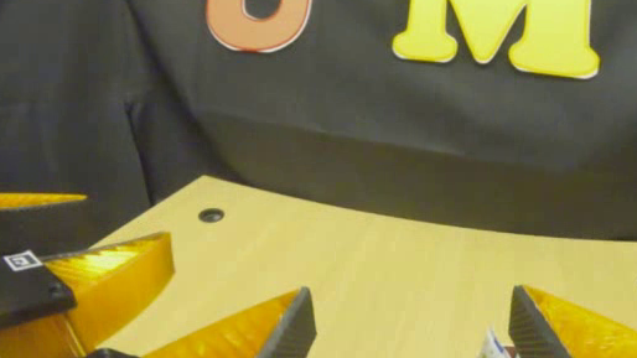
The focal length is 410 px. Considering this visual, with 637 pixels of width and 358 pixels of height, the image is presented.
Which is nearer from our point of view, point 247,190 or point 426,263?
point 426,263

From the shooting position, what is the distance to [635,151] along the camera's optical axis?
1.645 ft

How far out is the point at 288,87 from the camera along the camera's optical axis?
0.793 m

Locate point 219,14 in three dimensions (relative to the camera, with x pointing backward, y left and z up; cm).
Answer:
(-82.0, 24.6, 40.9)

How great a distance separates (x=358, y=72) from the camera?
71.6 cm

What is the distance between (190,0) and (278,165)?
49.8 centimetres

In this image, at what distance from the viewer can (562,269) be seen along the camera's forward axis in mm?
560

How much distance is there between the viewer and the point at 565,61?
0.516 m

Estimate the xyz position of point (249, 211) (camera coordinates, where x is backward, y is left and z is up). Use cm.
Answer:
(-82.2, 14.5, -7.8)

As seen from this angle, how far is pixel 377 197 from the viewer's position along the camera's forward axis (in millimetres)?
789

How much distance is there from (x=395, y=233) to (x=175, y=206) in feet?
1.584

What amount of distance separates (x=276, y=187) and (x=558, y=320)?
823 mm

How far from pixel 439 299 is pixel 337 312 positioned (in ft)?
0.493

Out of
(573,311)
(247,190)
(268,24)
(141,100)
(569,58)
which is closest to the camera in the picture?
(573,311)

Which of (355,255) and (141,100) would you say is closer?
(355,255)

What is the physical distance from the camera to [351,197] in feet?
2.694

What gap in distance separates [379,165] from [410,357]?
41.8 centimetres

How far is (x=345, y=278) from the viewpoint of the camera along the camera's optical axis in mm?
617

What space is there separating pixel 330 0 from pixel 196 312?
0.662 metres

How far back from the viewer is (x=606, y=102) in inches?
19.62

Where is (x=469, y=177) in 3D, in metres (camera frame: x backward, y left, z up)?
(-0.676, -0.268, -0.001)

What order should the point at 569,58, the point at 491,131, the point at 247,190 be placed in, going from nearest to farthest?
1. the point at 569,58
2. the point at 491,131
3. the point at 247,190

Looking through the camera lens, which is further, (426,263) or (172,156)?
(172,156)
